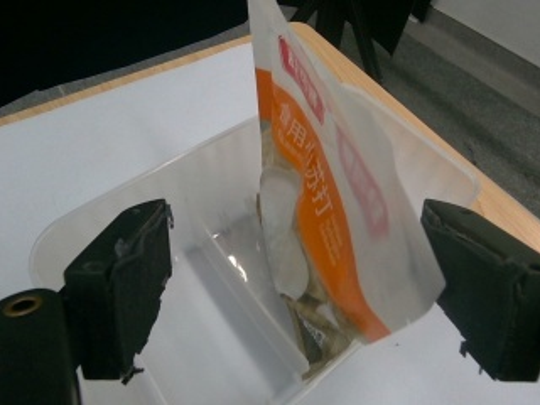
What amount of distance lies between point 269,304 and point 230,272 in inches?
1.48

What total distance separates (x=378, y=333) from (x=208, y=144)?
148 millimetres

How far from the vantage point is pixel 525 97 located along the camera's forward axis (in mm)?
1384

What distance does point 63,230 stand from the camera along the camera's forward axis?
19.8 cm

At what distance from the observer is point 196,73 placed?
41.6 cm

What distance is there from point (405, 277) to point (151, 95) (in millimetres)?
356

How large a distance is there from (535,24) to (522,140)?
43.0 cm

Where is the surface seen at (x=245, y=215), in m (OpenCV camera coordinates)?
(-0.020, 0.010, 0.303)

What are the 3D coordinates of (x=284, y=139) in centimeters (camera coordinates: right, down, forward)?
(0.8, -3.5, 20.3)

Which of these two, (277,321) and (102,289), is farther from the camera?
(277,321)

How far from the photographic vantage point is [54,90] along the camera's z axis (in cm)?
117.4

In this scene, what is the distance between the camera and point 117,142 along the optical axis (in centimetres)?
35.4

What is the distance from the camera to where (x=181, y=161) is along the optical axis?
224 mm

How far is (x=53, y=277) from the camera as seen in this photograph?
0.19 meters

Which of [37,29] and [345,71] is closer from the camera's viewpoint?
[345,71]

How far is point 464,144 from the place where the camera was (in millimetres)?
1250

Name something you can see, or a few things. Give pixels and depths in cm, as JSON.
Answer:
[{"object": "bin", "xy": [213, 307], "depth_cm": 26.2}, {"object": "pouch", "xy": [334, 193], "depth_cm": 15.6}]

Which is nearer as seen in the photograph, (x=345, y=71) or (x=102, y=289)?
(x=102, y=289)
